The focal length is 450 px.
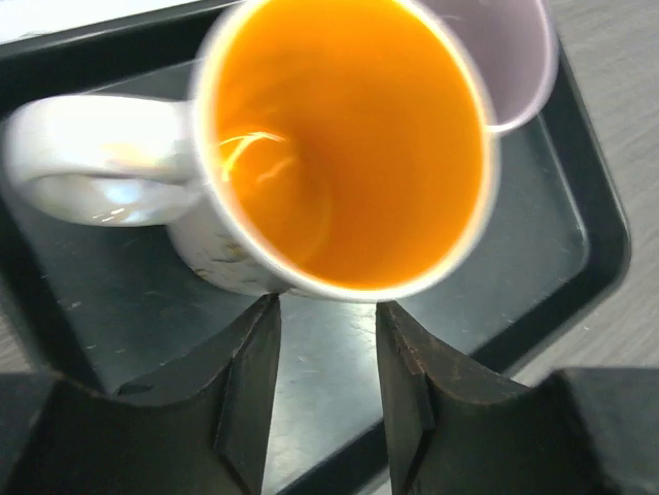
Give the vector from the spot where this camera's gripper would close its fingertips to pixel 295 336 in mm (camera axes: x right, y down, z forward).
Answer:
(-17, 27, 79)

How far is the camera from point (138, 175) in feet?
0.364

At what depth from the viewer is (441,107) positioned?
13.0cm

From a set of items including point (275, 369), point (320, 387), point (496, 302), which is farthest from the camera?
point (496, 302)

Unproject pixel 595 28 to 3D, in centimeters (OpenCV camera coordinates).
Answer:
(21.1, -17.3, 34.7)

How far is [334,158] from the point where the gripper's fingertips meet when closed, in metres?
0.062

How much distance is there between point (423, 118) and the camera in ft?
0.445

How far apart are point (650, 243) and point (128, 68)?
389 millimetres

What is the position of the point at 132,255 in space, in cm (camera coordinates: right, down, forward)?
(-8.9, 0.4, 20.1)

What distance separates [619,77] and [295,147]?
1.034 feet

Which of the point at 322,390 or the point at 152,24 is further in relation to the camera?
the point at 322,390

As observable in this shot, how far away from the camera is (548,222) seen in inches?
12.14

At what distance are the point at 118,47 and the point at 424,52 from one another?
0.138m

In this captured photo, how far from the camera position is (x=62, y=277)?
189mm

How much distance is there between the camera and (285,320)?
0.228m

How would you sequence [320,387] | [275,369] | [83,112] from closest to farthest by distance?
[83,112], [275,369], [320,387]

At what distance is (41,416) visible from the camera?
0.109ft

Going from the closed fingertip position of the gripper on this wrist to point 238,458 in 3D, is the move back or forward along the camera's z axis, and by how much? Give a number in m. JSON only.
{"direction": "back", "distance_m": 0.067}

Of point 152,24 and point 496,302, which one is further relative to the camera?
point 496,302

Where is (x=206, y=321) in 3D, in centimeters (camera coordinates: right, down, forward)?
(-5.8, 3.5, 21.2)

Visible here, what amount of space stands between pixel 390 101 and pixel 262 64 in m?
0.041

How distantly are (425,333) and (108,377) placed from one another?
152mm

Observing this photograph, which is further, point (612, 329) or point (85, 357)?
point (612, 329)

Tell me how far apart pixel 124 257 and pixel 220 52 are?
13.0 cm

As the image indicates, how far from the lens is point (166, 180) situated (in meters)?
0.114

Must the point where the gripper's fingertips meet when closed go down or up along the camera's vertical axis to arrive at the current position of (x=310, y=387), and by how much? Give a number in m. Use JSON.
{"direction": "down", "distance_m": 0.053}

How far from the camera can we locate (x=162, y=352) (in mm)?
203
